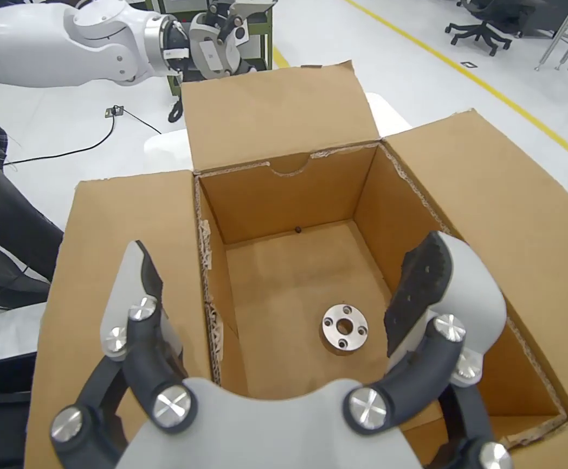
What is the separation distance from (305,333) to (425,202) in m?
0.214

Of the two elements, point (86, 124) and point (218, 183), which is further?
point (86, 124)

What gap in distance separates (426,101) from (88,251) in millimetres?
2228

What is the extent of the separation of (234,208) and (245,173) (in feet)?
0.197

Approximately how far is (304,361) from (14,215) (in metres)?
0.813

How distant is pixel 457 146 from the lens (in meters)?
0.284

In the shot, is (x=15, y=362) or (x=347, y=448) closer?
(x=347, y=448)

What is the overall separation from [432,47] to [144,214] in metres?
3.137

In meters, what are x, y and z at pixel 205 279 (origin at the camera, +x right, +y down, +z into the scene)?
(-0.069, 0.039, 0.222)

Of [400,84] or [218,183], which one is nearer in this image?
[218,183]

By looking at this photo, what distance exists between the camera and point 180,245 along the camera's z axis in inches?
9.06

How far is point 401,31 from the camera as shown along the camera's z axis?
249.9cm

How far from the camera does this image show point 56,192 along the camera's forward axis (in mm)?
1202

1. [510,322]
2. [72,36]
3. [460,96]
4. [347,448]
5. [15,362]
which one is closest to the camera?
[347,448]

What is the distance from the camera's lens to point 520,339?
189 millimetres

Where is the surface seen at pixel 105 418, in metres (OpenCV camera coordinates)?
(-0.049, 0.051, 0.068)

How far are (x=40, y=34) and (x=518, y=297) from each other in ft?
1.879

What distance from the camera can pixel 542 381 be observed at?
173 mm

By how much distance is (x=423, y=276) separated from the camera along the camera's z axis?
85 mm

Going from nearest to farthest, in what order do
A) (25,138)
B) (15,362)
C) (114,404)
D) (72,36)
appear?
(114,404) < (72,36) < (15,362) < (25,138)

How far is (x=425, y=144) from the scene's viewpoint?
295 millimetres

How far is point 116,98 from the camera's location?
1.640 m

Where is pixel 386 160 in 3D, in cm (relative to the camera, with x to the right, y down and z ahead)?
(12.1, -8.8, 30.6)
